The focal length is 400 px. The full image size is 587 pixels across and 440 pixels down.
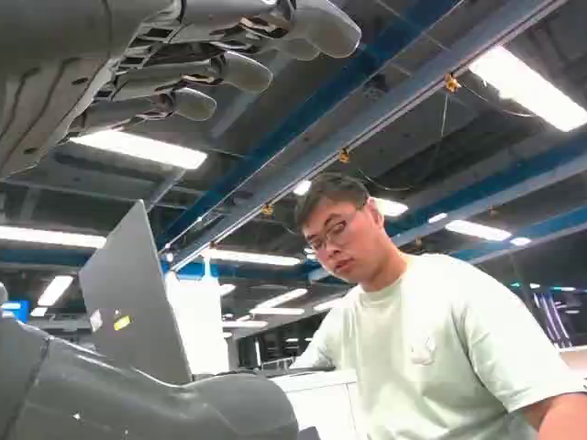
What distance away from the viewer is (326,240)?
2.386 feet

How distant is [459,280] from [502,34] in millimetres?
1761

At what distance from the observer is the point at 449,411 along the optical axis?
0.657 meters

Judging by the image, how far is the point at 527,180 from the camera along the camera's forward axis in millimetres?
3352

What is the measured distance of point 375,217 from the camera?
29.74 inches

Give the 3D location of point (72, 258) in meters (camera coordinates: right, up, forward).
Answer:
(-2.190, -0.386, 3.768)

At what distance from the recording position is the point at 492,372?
601 millimetres

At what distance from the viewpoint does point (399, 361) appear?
714 mm

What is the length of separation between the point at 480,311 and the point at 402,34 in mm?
1934

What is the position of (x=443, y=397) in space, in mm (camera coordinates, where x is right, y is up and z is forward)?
(247, -294, 661)

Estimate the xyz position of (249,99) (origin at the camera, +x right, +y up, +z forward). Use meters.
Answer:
(-0.293, 0.787, 2.573)

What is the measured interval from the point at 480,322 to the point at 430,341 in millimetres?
90

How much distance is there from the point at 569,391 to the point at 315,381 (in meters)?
0.347

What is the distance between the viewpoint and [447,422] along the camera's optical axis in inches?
25.74

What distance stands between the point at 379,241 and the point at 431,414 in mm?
307

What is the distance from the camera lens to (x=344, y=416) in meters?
0.476

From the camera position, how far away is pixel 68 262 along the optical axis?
3731mm

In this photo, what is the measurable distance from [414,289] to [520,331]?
18.2 centimetres
